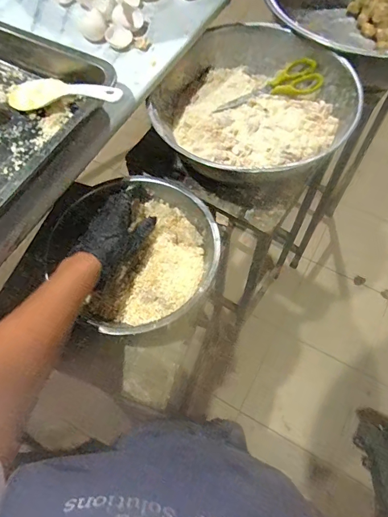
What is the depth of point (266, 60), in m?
0.557
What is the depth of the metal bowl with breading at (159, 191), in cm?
53.0
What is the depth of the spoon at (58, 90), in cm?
48.8
